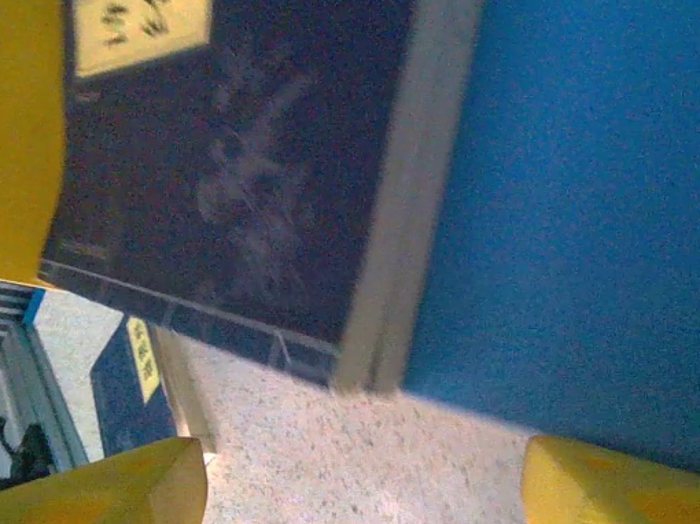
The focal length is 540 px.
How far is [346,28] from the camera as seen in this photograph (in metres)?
0.121

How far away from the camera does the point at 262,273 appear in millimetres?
125

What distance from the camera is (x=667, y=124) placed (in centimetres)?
8.4

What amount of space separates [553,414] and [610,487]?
0.070ft

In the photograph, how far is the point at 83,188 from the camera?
0.690 ft

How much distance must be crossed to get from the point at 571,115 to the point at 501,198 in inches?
0.75

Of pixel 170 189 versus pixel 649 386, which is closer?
pixel 649 386

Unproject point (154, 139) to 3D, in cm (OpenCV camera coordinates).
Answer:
(-6.4, -4.0, 17.5)

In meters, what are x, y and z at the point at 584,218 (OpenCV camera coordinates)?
(0.040, -0.007, 0.091)

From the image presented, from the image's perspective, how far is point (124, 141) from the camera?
19.0cm

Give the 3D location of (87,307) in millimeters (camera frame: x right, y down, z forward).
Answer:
(-292, 51, 597)

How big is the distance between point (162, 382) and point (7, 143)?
24.6 centimetres

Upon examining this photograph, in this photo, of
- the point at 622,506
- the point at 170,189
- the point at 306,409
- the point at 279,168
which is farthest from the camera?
the point at 306,409

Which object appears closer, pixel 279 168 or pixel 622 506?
pixel 622 506

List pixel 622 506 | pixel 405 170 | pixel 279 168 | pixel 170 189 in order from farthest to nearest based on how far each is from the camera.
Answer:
pixel 170 189 > pixel 279 168 > pixel 405 170 > pixel 622 506

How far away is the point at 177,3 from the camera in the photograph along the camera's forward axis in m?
0.170

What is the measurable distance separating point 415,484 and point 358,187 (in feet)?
0.684

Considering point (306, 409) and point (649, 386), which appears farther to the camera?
point (306, 409)

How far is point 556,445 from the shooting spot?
8.3 centimetres

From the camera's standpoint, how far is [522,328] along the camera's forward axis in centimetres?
9.5

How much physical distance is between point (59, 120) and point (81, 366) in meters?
0.416

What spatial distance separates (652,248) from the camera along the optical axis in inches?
3.24

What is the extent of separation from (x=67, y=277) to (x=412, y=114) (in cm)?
16.0
